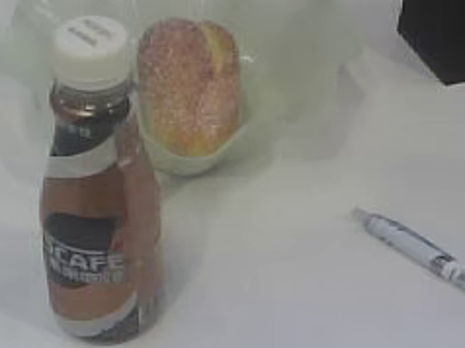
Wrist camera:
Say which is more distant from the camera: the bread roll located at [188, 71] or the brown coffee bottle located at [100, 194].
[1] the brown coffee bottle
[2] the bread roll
2

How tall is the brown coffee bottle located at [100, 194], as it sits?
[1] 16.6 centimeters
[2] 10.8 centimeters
1

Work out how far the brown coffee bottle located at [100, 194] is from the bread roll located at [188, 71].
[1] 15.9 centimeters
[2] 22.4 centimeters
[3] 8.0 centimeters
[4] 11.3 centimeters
1

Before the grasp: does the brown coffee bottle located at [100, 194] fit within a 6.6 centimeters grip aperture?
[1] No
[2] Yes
2

